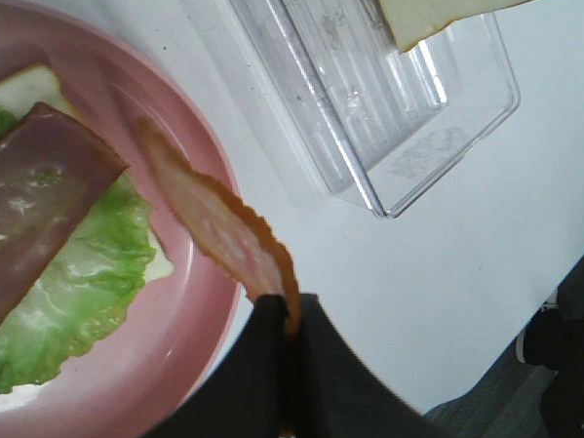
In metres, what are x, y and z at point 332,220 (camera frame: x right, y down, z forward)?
(0.026, 0.001, 0.309)

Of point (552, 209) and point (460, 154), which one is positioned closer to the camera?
point (460, 154)

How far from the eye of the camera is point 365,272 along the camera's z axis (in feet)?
1.080

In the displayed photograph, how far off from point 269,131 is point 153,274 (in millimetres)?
105

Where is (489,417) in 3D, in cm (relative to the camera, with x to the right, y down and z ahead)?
(68.1, 68.1, 171.2)

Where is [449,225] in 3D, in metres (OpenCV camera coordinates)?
(0.119, 0.005, 0.367)

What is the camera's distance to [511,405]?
1.762 m

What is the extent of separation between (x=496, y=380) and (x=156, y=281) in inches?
67.86

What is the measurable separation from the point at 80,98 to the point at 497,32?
0.241 metres

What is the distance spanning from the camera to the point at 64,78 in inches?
8.23

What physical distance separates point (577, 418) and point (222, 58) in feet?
1.413

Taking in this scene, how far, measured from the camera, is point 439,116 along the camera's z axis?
337mm

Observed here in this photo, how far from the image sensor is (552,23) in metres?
0.396

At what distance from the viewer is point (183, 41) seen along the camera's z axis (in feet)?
0.794

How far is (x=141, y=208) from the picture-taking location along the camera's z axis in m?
0.216

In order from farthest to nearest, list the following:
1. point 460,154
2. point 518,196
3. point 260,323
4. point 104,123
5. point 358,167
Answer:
1. point 518,196
2. point 460,154
3. point 358,167
4. point 104,123
5. point 260,323

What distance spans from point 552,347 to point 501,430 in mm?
488

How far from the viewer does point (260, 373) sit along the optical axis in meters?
0.083

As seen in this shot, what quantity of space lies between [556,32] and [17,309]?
43.2 cm

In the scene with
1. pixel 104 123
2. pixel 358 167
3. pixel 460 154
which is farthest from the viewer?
pixel 460 154

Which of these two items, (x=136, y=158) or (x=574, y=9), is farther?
(x=574, y=9)

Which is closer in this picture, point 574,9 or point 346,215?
point 346,215

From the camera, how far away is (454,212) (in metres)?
0.367
